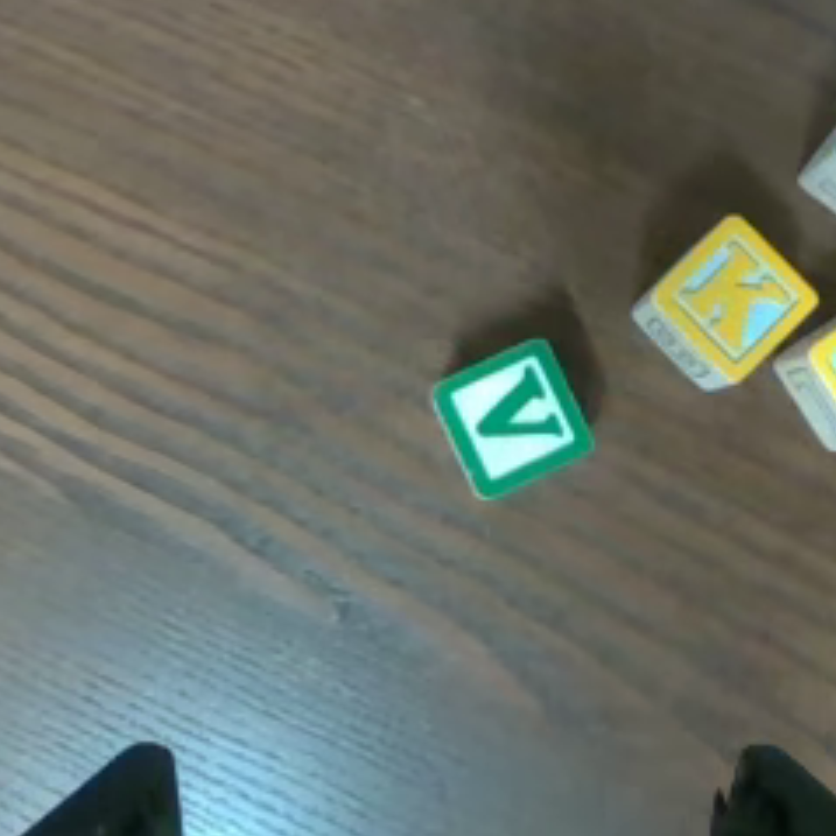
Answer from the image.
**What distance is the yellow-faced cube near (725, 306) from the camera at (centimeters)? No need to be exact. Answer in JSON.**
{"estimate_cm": 27}

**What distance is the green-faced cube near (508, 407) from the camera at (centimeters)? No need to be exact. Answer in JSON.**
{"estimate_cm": 27}

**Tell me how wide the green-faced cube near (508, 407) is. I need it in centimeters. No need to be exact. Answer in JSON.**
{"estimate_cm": 3}

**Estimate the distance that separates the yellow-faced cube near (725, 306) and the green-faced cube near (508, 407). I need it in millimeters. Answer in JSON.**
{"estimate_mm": 57}

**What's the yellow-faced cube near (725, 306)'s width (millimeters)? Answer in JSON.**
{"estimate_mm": 34}

